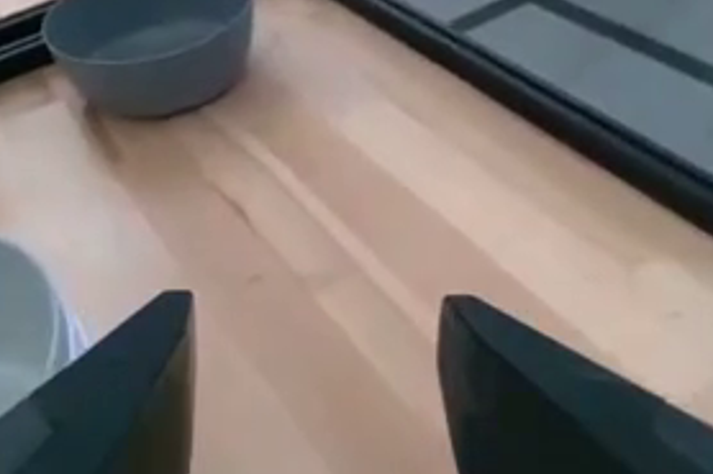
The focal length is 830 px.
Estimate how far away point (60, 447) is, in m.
0.066
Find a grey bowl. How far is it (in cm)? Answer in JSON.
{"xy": [144, 32], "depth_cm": 68.4}
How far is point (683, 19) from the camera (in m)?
2.216
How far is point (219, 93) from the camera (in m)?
0.604
